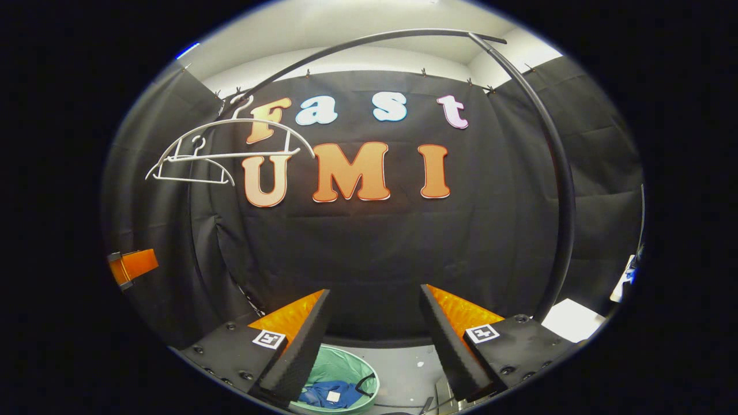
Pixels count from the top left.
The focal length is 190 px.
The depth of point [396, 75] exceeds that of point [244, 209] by 128 mm.
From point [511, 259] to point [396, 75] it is 1635 mm.
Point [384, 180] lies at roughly 892 mm from the camera.
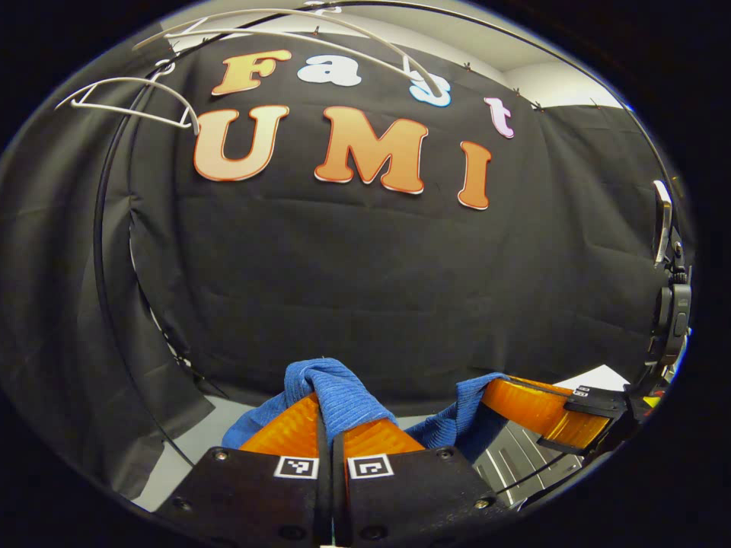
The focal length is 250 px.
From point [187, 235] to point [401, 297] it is 736 mm.
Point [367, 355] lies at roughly 834 mm from the camera.
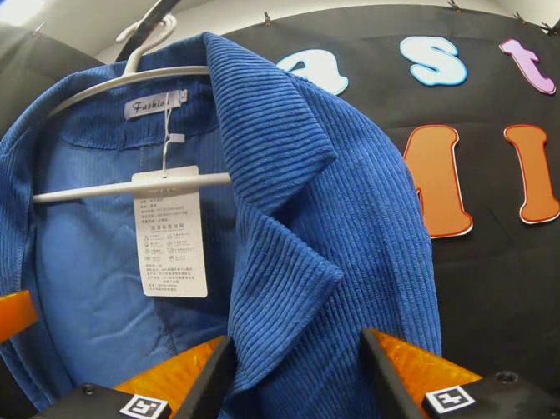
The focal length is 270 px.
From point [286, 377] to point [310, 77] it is 876 mm.
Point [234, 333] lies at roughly 122 mm from the camera.
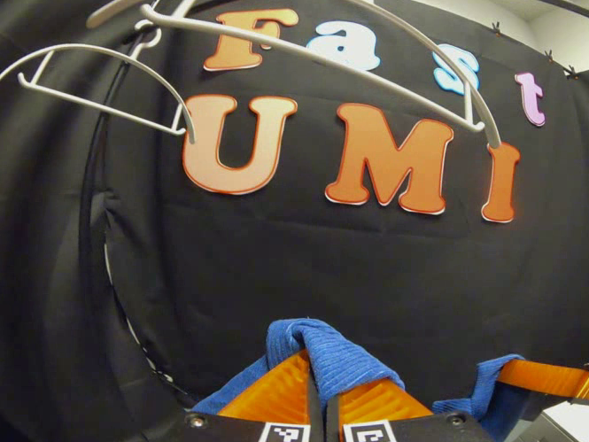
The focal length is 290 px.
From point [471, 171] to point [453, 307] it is 459 mm.
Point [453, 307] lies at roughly 704 mm from the camera.
